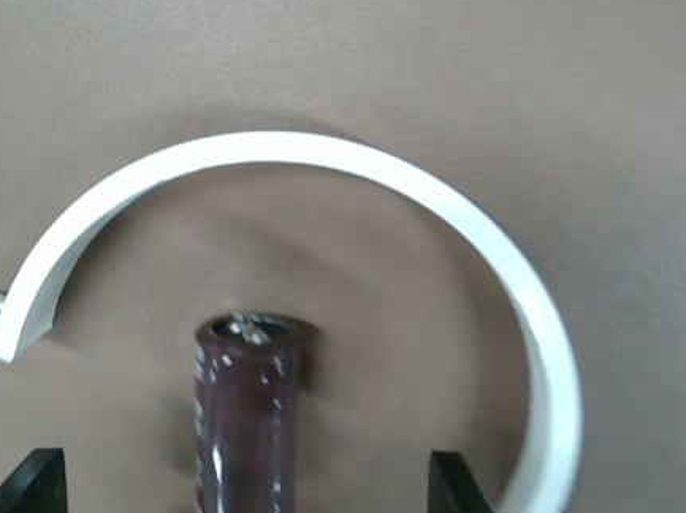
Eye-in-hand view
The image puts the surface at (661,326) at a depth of 0.182 m.
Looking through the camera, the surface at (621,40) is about 0.166 m away.
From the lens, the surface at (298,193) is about 0.177 m away.
